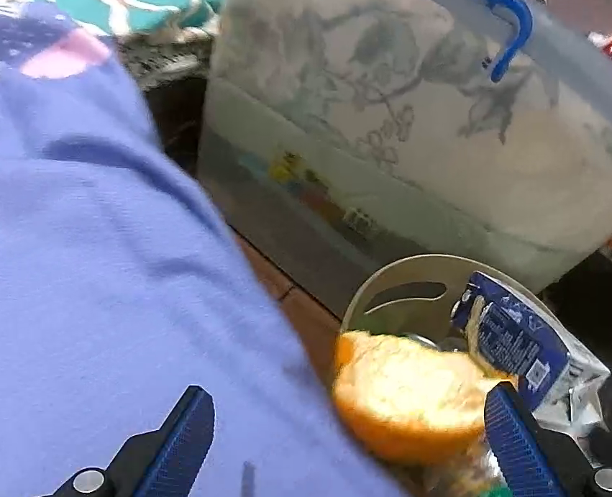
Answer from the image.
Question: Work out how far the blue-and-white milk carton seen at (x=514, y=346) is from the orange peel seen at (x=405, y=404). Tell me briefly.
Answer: approx 0.088 m

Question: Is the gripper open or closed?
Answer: The gripper is open, with its two fingers spread wide apart.

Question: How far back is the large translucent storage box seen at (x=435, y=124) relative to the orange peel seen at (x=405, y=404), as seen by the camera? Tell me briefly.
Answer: Looks like 0.120 m.

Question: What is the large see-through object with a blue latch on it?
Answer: A plastic storage box

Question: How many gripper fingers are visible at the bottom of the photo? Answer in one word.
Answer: Two

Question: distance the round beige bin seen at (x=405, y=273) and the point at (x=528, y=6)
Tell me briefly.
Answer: ~0.193 m

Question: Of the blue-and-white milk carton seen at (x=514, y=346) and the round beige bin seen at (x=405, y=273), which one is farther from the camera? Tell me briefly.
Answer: The more distant is the round beige bin.

